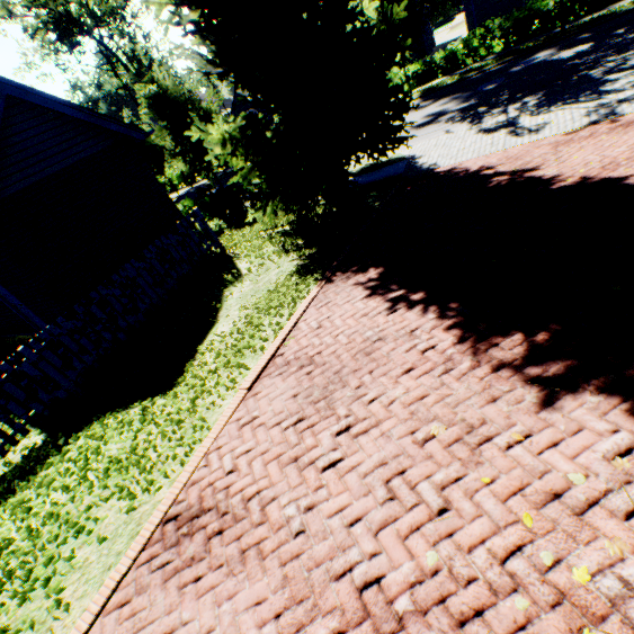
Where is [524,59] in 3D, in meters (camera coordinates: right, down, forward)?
(10.40, -12.90, 17.72)

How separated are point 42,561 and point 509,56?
2608cm

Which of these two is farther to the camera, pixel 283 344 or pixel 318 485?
pixel 283 344

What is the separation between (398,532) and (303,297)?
5.04m

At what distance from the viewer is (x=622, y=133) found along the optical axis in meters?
8.05

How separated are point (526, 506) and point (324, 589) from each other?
1728 mm

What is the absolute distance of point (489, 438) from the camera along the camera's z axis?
3.30m

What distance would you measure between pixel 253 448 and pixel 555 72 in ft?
58.6

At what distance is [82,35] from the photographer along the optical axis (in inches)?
1151

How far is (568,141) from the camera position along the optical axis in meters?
9.03

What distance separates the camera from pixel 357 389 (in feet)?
15.0

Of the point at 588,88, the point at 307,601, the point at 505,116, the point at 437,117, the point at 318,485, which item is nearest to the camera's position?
the point at 307,601

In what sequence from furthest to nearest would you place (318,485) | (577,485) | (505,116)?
(505,116) > (318,485) > (577,485)

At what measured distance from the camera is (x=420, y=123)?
17001 millimetres

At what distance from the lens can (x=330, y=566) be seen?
3023mm

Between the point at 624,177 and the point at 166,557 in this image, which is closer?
the point at 166,557

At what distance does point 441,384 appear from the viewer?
4056mm

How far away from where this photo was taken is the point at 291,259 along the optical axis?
9.83m

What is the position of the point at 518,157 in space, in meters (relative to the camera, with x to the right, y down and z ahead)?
(5.45, -4.30, 9.54)

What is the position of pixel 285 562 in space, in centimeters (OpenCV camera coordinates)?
(-28, 219, 322)

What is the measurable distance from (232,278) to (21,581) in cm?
655

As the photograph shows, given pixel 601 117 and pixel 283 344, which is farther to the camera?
pixel 601 117

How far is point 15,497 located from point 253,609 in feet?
16.2
